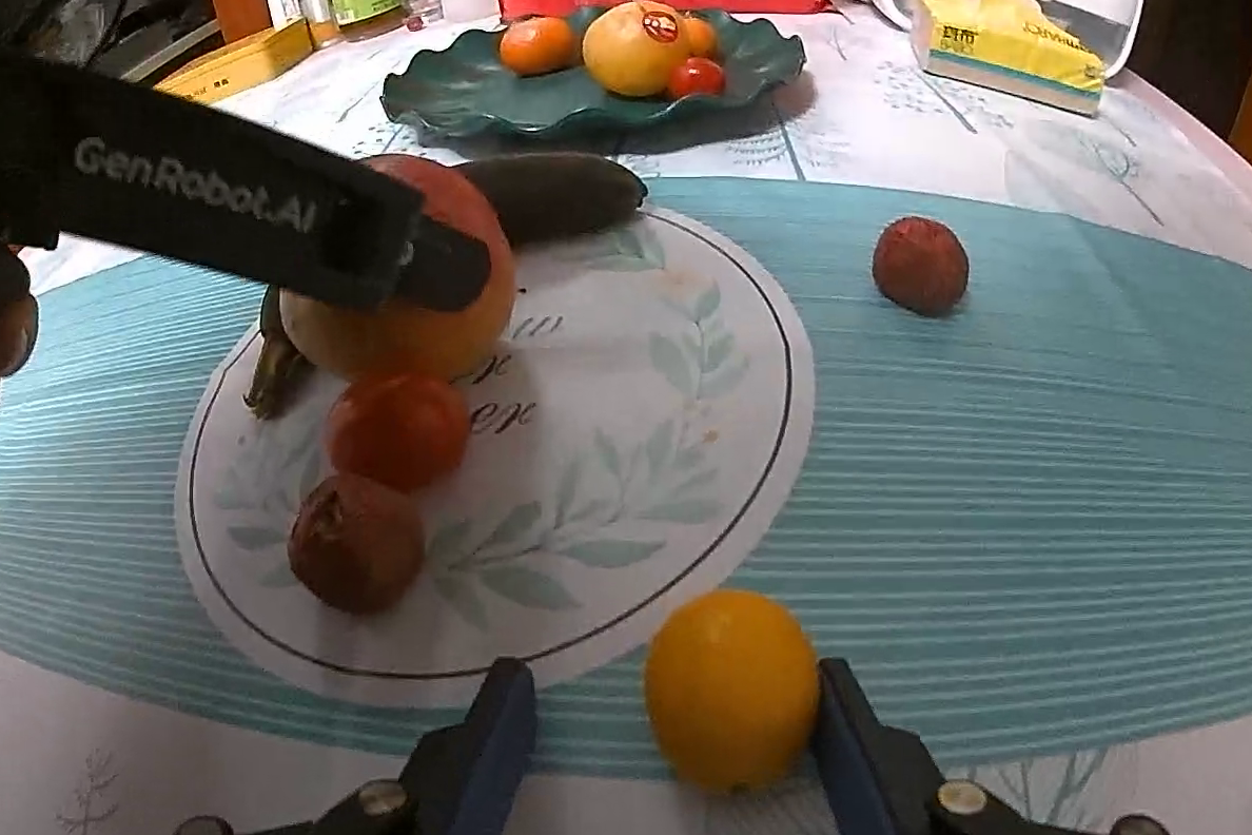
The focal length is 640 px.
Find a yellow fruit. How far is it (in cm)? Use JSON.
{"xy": [728, 671], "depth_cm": 10.2}
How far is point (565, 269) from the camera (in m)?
0.21
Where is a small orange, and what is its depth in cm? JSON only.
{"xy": [541, 42], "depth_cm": 30.6}
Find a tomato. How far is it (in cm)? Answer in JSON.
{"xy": [400, 428], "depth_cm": 14.1}
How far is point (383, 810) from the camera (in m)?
0.07
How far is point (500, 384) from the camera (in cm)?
18.0
